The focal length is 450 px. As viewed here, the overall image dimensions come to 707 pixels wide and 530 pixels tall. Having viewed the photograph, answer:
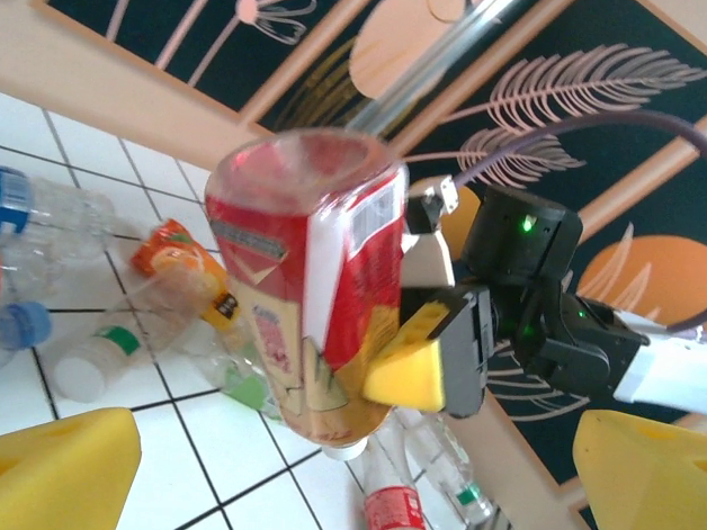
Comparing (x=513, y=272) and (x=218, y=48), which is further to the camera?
(x=218, y=48)

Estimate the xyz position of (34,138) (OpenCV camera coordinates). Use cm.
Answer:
(-34.9, -13.8, 48.1)

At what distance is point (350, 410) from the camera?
204mm

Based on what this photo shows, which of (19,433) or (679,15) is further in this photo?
(679,15)

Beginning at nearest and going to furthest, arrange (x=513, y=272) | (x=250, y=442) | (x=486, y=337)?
(x=486, y=337)
(x=513, y=272)
(x=250, y=442)

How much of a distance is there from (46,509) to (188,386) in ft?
1.248

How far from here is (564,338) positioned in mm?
310

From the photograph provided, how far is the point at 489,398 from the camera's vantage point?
80.9 cm

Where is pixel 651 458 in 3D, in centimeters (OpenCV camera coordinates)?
(4.8, 3.1, 7.2)

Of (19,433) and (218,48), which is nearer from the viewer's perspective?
(19,433)

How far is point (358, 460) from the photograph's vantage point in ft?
1.818

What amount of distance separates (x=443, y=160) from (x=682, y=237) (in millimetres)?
422

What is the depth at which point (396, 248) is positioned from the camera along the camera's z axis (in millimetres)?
190

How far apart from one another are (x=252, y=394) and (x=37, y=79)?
440 millimetres

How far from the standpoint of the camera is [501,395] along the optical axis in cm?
79.9

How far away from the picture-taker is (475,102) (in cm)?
86.0

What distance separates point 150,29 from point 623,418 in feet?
2.075

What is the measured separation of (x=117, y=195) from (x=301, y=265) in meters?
0.470

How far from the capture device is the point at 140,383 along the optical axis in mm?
383

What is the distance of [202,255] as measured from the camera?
47.2 centimetres

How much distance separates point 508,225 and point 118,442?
268 mm

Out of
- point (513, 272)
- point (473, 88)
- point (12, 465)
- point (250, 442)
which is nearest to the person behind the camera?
point (12, 465)

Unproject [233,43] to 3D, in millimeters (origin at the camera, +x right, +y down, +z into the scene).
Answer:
(-168, -311, 623)
